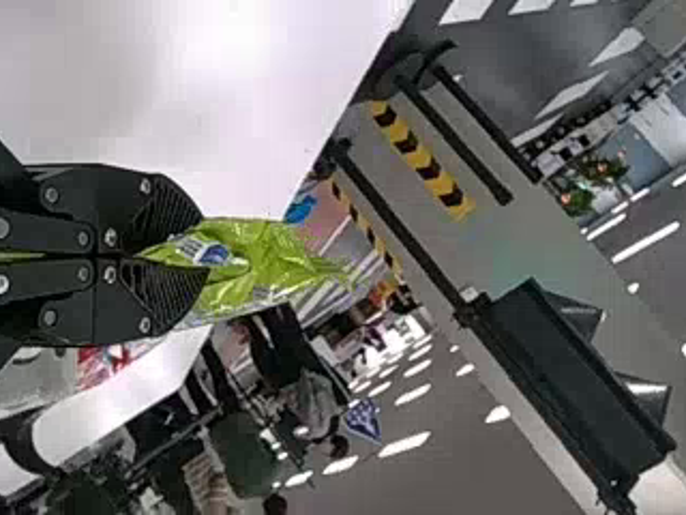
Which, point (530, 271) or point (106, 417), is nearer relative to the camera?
point (106, 417)

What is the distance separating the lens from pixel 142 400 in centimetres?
151.0

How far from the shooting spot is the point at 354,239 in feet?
18.382

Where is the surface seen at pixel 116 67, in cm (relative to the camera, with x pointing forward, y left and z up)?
(30.4, 14.8, 12.5)

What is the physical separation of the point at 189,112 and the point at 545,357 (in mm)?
1548

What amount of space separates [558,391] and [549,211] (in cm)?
150.2

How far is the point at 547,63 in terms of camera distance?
14.158ft

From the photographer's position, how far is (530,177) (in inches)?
99.98

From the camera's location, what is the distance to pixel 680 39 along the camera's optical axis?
16.740ft

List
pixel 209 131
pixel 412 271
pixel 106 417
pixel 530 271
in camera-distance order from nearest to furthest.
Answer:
pixel 209 131, pixel 106 417, pixel 530 271, pixel 412 271

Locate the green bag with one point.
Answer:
[269,258]

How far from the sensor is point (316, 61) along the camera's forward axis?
441 millimetres

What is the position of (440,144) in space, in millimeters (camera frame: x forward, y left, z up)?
(2585, -545, 629)

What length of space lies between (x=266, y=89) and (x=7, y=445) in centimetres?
90.8

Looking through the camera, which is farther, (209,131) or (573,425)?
(573,425)

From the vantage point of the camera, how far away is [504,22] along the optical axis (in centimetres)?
278.6

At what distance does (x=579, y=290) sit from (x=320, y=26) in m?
2.548

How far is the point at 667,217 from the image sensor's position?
8331mm
